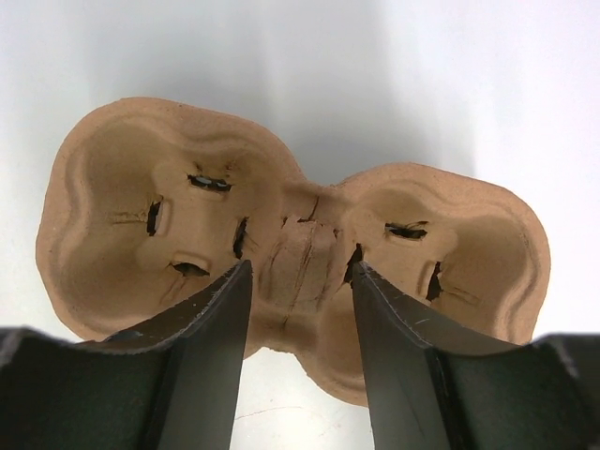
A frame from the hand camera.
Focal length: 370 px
Prompt: I'd like the distance from the camera to the point at (x=486, y=321).
1) 16.1 centimetres
2) 28.7 centimetres
3) 91.5 centimetres
4) 51.2 centimetres
Response: 1

Prompt: What's nearer the camera in this picture, the point at (x=205, y=243) or the point at (x=572, y=20)?
1) the point at (x=205, y=243)
2) the point at (x=572, y=20)
Response: 1

Prompt: If I'm looking through this camera, how far away is the point at (x=138, y=229)?
1) 17.0 centimetres
2) 9.4 centimetres
Response: 1

Prompt: If I'm looking through this camera, how far away is the point at (x=243, y=313)?
1) 12.9 centimetres
2) 7.5 centimetres
3) 4.4 centimetres
4) 22.2 centimetres
Response: 1

Prompt: Could you estimate how far the point at (x=218, y=22) is from the camera?
1) 20.2 centimetres
2) 38.7 centimetres
Response: 1

Prompt: camera to the point at (x=188, y=96) distance pls
1) 30.3 centimetres
2) 20.5 centimetres
Response: 2

